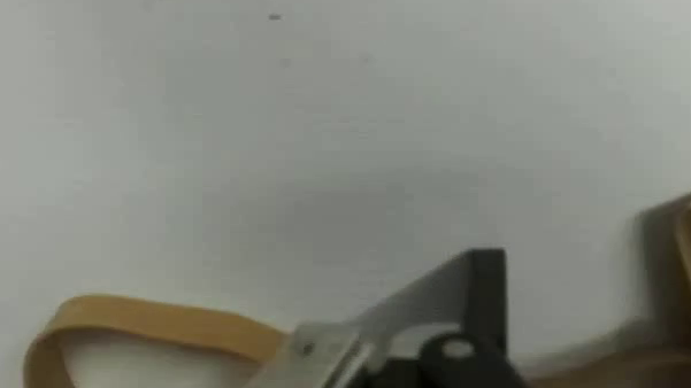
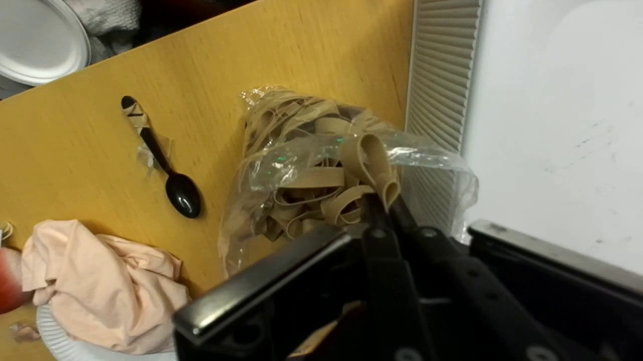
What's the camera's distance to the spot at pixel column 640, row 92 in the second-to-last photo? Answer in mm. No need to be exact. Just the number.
148
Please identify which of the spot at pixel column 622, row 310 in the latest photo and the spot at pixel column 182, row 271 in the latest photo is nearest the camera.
spot at pixel column 622, row 310 in the latest photo
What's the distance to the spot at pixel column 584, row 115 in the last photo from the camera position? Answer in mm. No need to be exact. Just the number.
244
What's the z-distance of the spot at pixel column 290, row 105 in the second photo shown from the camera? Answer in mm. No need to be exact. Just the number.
313
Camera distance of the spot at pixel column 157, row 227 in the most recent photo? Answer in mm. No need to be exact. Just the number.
468
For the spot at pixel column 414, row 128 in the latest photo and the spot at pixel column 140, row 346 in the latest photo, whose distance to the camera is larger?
spot at pixel column 140, row 346 in the latest photo
